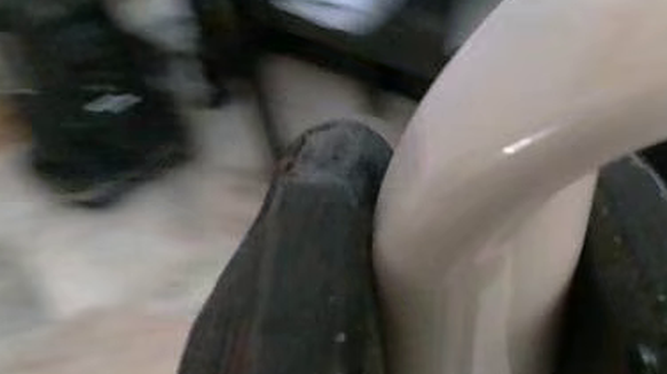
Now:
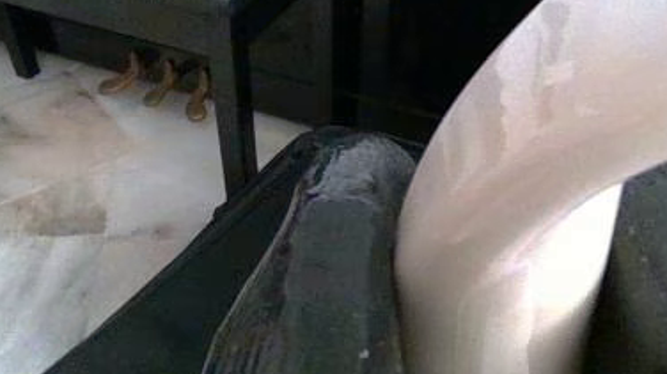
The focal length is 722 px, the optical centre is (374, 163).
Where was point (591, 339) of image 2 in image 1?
on the gripper
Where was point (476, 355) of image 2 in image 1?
moved
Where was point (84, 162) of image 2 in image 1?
hidden
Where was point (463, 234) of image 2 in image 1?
moved
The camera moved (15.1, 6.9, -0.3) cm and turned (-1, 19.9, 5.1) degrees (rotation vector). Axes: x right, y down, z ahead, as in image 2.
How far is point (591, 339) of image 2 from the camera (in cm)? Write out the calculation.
Same point in image 1: it moves with the camera, so can't triangulate
Depth ≈ 7.2 cm
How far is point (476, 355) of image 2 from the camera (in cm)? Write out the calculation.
Same point in image 1: it moved, so can't triangulate
Depth ≈ 6.8 cm
